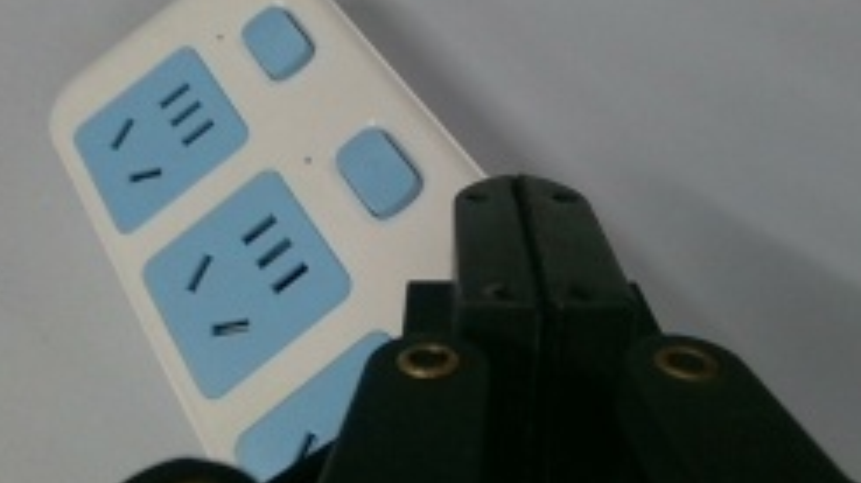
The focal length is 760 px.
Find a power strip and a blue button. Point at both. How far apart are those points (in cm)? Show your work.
Power strip: at (271, 173), depth ≈ 15.3 cm
Blue button: at (379, 173), depth ≈ 14.5 cm
Offset in the image plane ≈ 2.2 cm
Depth offset = 15.3 - 14.5 = 0.8 cm
Straight-line distance = √(offset in the image plane² + depth offset²) = √(2.2² + 0.8²) = 2.3 cm
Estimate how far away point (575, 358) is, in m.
0.077
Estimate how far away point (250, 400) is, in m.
0.135
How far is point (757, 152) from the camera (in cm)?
15.7
